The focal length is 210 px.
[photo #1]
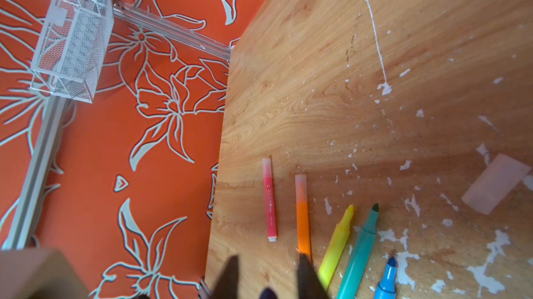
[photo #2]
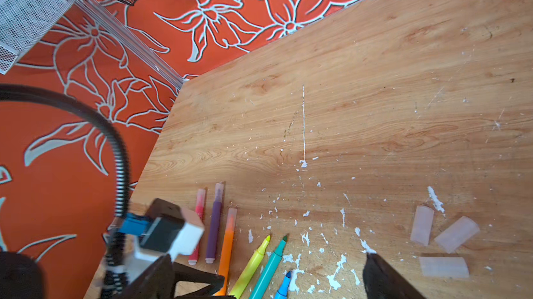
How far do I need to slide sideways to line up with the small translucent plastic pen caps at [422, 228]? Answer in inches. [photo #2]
6.4 inches to the right
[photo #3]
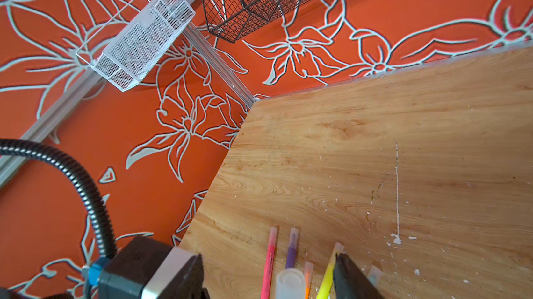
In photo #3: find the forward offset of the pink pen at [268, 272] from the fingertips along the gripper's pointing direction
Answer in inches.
Approx. 8.2 inches
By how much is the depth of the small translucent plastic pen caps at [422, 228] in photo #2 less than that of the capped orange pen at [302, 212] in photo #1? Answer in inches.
2.3 inches
